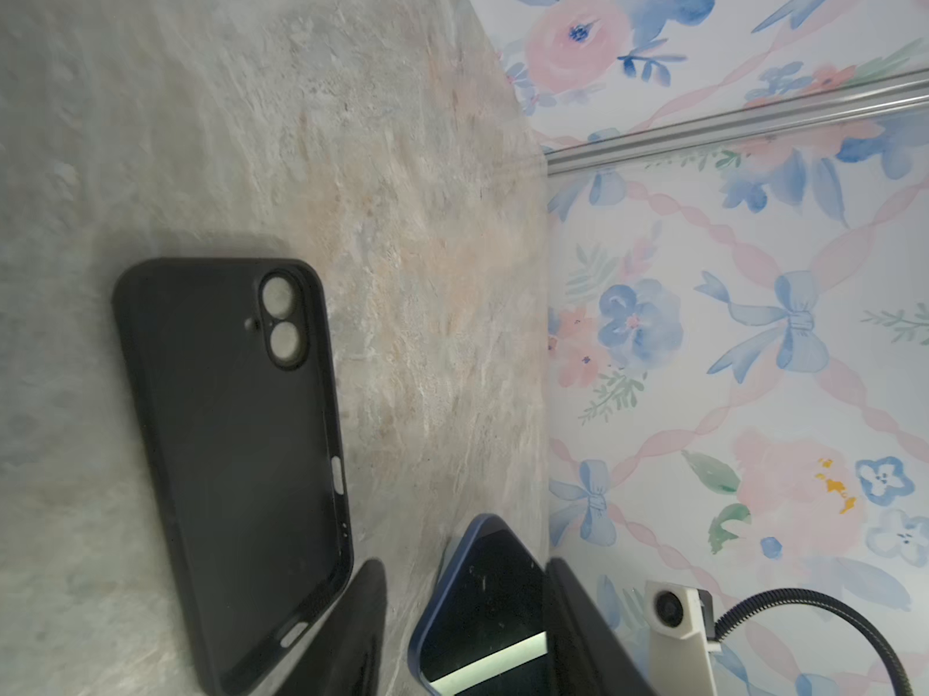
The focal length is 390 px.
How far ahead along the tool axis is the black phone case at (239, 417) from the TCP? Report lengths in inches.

That'd be 2.6 inches.

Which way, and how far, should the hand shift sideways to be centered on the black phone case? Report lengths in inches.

For the black phone case: 3.4 inches to the left.

